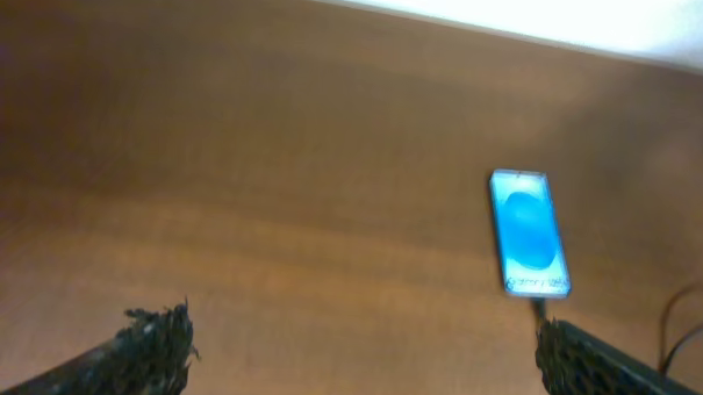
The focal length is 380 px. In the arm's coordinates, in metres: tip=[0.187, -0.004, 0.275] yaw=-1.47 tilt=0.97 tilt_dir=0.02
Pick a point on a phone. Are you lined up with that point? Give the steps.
Phone: at (530, 245)
Where the gripper would land, going straight down: (334, 392)
Error right in the image ≈ 0.219 m
Error up in the image ≈ 0.157 m
Image right, in the arm's axes = (cos(yaw), sin(yaw)) = (cos(-1.47), sin(-1.47)) = (0.101, -0.995)
Image up, in the arm's axes = (-sin(yaw), cos(yaw)) = (0.995, 0.101)
Move = error right × image right + error up × image up = 0.219 × (0.101, -0.995) + 0.157 × (0.995, 0.101) = (0.178, -0.202) m
New position = tip + move = (0.187, -0.004) + (0.178, -0.202) = (0.365, -0.206) m
Distance to move = √(0.178² + (-0.202)²) = 0.269 m
Lined up (within 0.02 m)? 0.269 ≥ 0.02, so no
